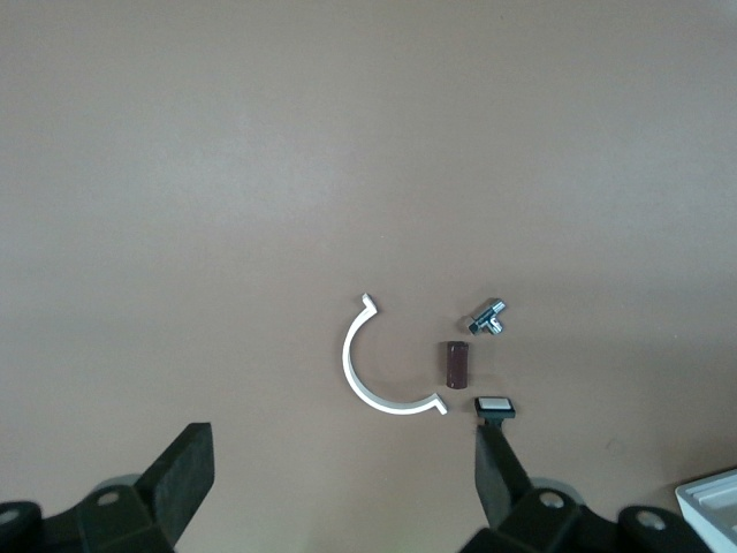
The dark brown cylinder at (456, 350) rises three centimetres from the work surface.
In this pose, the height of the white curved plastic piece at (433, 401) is two centimetres.
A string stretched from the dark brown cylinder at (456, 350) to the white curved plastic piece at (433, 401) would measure eight centimetres.
